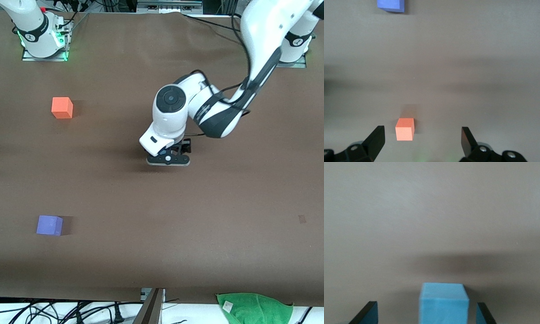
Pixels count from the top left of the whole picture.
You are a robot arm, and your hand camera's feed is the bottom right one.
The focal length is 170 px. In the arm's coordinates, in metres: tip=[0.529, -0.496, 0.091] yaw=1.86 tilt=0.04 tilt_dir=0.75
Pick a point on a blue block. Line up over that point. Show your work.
Blue block: at (442, 316)
Spot straight below the gripper: (428, 299)
Error right in the picture ≈ 0.015 m
Error up in the picture ≈ -0.019 m
Picture right, in the arm's axes = (cos(yaw), sin(yaw)) = (cos(1.86), sin(1.86)) = (-0.285, 0.958)
Picture up, in the arm's axes = (-sin(yaw), cos(yaw)) = (-0.958, -0.285)
Move = error right × picture right + error up × picture up = 0.015 × (-0.285, 0.958) + (-0.019) × (-0.958, -0.285) = (0.014, 0.020) m
New position = tip + move = (0.529, -0.496) + (0.014, 0.020) = (0.543, -0.476) m
Length of the move = √(0.014² + 0.020²) = 0.024 m
Lined up already (within 0.02 m)? 0.024 ≥ 0.02, so no
